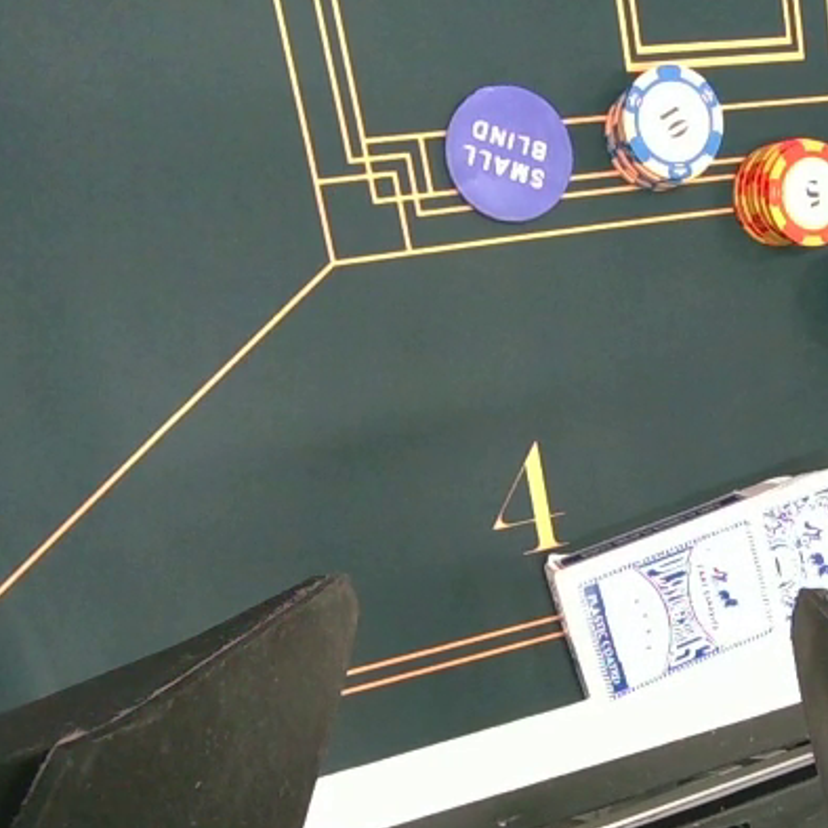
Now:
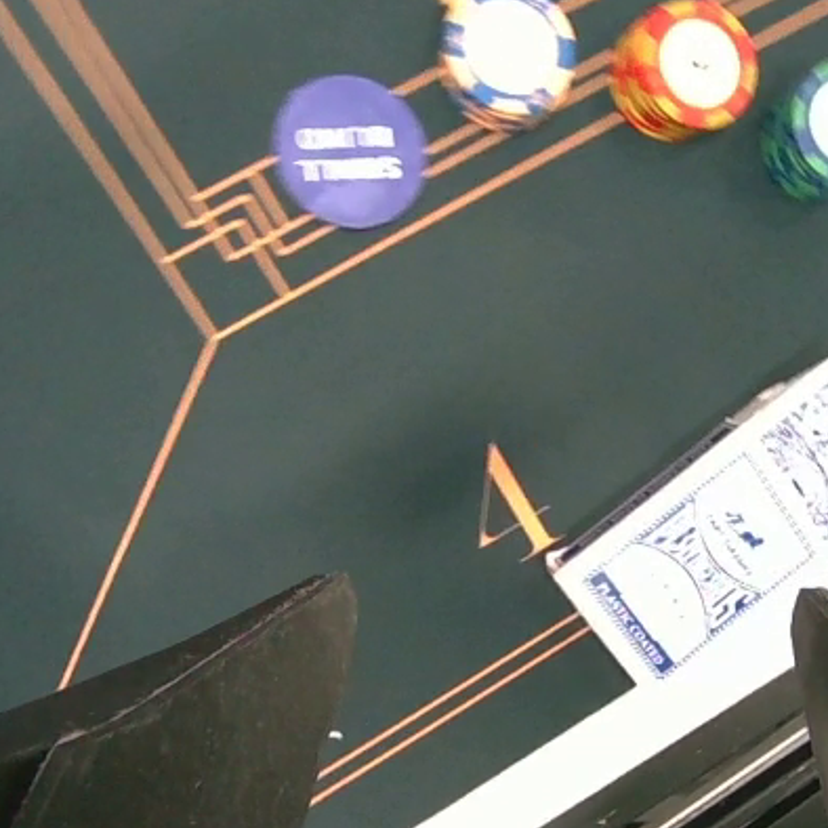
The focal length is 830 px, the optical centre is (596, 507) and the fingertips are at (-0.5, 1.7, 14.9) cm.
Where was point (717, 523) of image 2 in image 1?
[704, 575]
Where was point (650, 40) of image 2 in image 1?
[781, 161]
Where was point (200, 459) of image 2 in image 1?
[277, 364]
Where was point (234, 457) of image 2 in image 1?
[308, 373]
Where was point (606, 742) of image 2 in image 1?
[539, 744]
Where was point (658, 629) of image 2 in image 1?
[625, 652]
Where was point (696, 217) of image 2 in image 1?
[763, 312]
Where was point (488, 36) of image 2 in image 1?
[659, 107]
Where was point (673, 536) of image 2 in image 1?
[665, 574]
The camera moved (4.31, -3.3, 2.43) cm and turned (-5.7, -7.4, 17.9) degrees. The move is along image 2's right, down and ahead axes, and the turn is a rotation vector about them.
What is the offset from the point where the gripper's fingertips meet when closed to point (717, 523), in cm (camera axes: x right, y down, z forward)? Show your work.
In image 1: (704, 575)
Lens distortion: small
Without the rotation = (704, 575) rotated by (5.7, 7.4, -17.9) degrees = (817, 440)
Disparity in x = 817 - 717 = 100 px
Pixels from centre = 817 - 596 = 221 px
Depth = (focal length * move right - pixels from centre * move ahead) / disparity = (830 * 4.31 - 221 * 2.43) / 100 = (3577.3 - 537.03) / 100 = 3040.27 / 100 = 30.4 cm
Right of the camera = (x - centre x) * depth / focal length = (717 - 596) * 30.4 / 830 = 4.4 cm
Down from the camera = (y - centre y) * depth / focal length = (523 - 507) * 30.4 / 830 = 0.6 cm
From the fingertips = (right, down, depth) - fingertips = (4.4, 0.6, 30.4) - (-0.5, 1.7, 14.9) = (4.9, -1.1, 15.5) cm
Would closing now pinch that exact spot? no
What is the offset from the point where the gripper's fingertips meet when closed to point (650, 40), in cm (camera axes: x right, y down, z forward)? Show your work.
In image 1: (781, 161)
Lens distortion: small
Without the rotation = (781, 161) rotated by (5.7, 7.4, -17.9) degrees = (768, -14)
Disparity in x = 768 - 650 = 118 px
Pixels from centre = 768 - 596 = 172 px
Depth = (focal length * move right - pixels from centre * move ahead) / disparity = (830 * 4.31 - 172 * 2.43) / 118 = (3577.3 - 417.96) / 118 = 3159.34 / 118 = 26.8 cm
Right of the camera = (x - centre x) * depth / focal length = (650 - 596) * 26.8 / 830 = 1.7 cm
Down from the camera = (y - centre y) * depth / focal length = (40 - 507) * 26.8 / 830 = -15.1 cm
From the fingertips = (right, down, depth) - fingertips = (1.7, -15.1, 26.8) - (-0.5, 1.7, 14.9) = (2.2, -16.8, 11.9) cm
Would closing now pinch that exact spot? no
